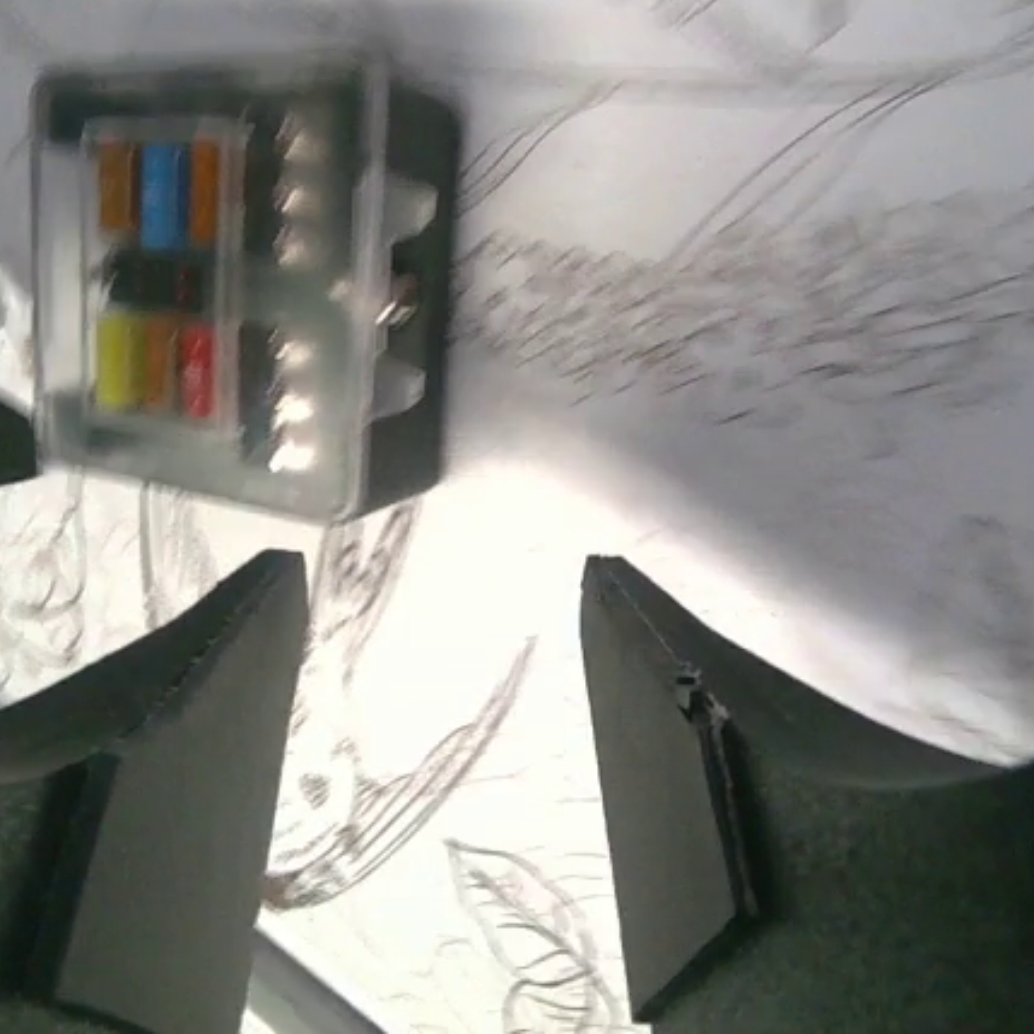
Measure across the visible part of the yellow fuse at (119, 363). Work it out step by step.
Physical span ≈ 2.1 cm
Opposite edges: (119, 312), (119, 410)
Span in the image = 410 - 312 = 98 px
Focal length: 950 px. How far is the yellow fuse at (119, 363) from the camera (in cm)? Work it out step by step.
Depth = focal length * physical span / span in the image = 950 * 2.1 / 98 = 20.4 cm
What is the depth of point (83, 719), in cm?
8.0
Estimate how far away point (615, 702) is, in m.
0.119
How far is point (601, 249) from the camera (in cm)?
18.3
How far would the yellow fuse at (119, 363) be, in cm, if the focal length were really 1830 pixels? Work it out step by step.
Depth = focal length * physical span / span in the image = 1830 * 2.1 / 98 = 39.2 cm
